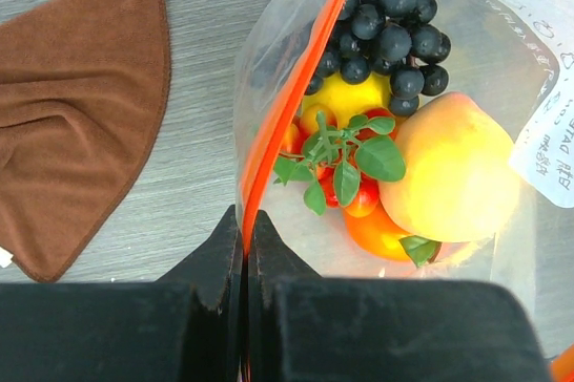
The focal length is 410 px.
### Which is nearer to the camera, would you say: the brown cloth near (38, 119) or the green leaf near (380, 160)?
the green leaf

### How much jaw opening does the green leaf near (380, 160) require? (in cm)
approx. 2.3 cm

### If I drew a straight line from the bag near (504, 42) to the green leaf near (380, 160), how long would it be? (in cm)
approx. 19.4 cm

